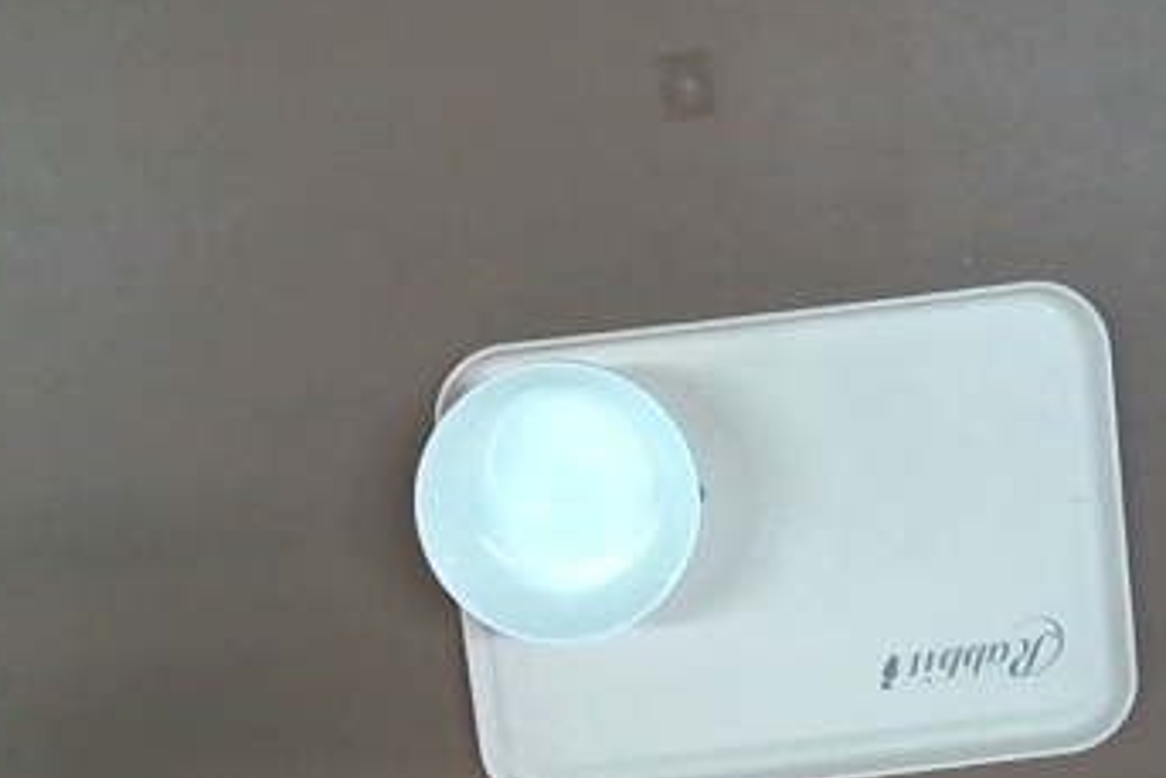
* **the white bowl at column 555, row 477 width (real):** 120 mm.
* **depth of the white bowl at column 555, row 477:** 588 mm.
